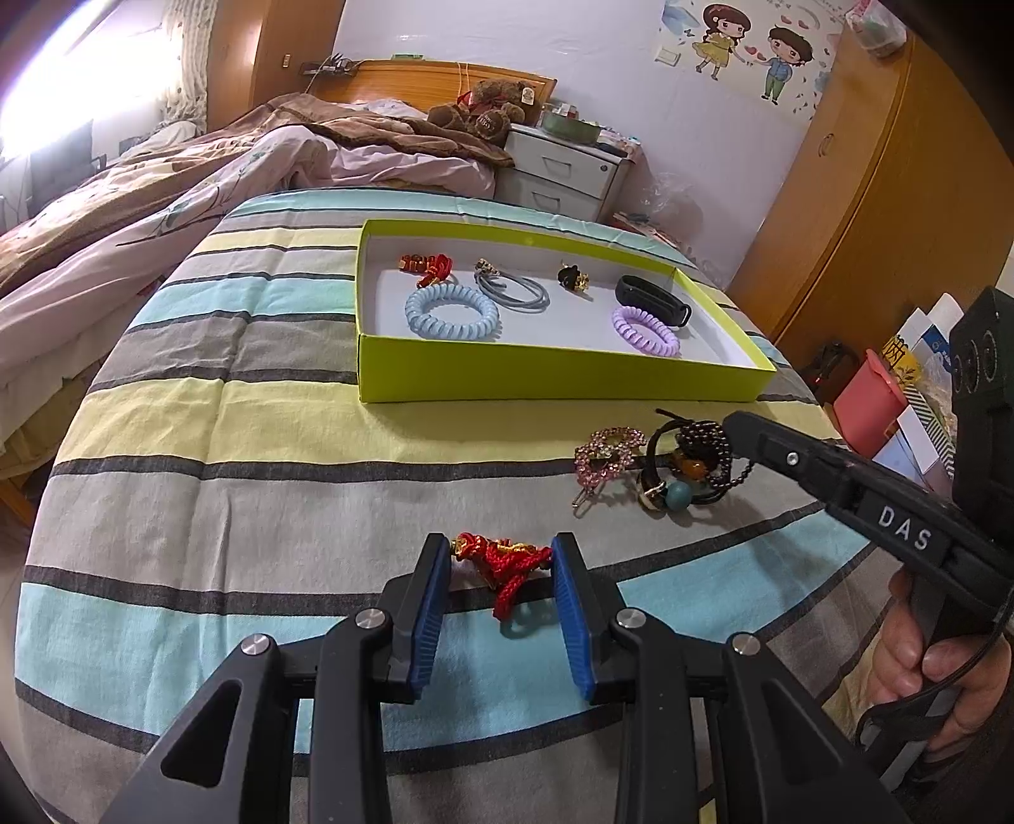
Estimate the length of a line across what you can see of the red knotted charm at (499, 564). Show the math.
Actual span ≈ 2.6 cm
Endpoints: (460, 533), (523, 583)
Span in pixels = sqrt((523 - 460)^2 + (583 - 533)^2) = 80 px
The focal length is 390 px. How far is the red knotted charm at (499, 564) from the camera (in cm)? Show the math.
Depth = focal length * actual span / span in pixels = 390 * 2.6 / 80 = 12.7 cm
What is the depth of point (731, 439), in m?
0.153
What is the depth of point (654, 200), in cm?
128.9
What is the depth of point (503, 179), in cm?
114.5
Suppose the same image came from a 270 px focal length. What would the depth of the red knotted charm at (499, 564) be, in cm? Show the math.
Depth = focal length * actual span / span in pixels = 270 * 2.6 / 80 = 8.8 cm
